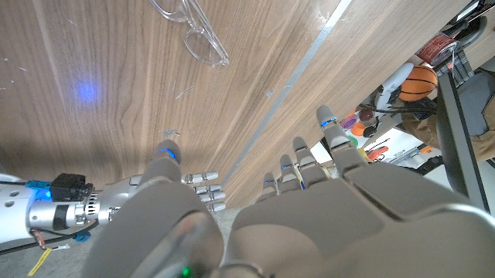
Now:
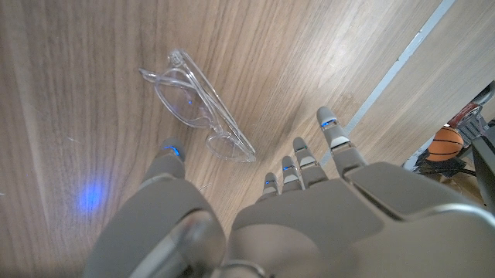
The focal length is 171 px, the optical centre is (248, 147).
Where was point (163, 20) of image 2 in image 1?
out of view
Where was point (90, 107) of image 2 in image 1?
out of view
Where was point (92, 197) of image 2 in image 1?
[95, 84]
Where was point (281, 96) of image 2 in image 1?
[249, 0]
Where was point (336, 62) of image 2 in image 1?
out of view
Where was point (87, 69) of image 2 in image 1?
out of view
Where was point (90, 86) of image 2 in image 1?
out of view
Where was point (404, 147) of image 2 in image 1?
[371, 75]
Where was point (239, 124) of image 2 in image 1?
[213, 25]
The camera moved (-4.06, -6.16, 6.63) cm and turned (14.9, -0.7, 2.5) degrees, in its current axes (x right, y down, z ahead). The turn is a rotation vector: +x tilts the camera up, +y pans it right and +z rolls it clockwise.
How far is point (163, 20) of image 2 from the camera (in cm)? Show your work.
Match in image 1: out of view, so can't triangulate
Depth ≈ 13.1 cm
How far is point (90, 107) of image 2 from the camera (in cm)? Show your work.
Match in image 1: out of view, so can't triangulate
Depth ≈ 15.0 cm
